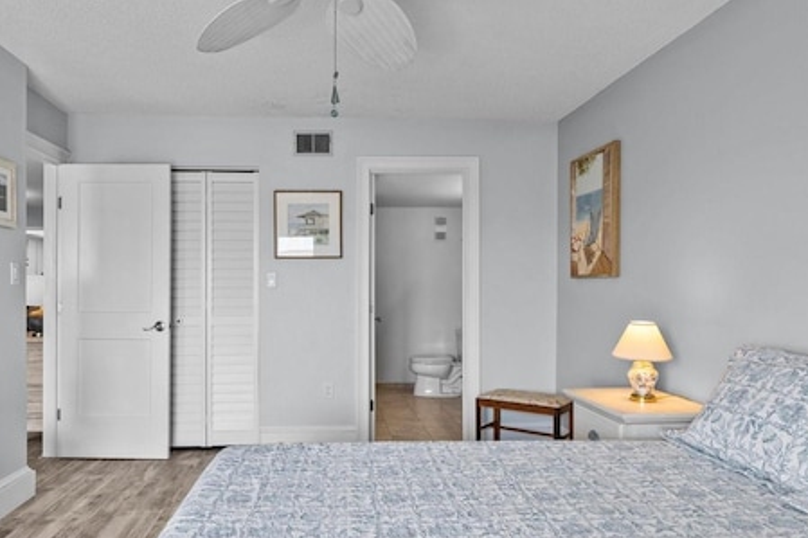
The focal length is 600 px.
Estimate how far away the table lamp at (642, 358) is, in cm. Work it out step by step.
Opposite edges: (642, 319), (642, 402)
Real size ~ 39.5 cm
Size in the image = 402 - 319 = 83 px
Depth = focal length * real size / size in the image = 600 * 39.5 / 83 = 285.5 cm
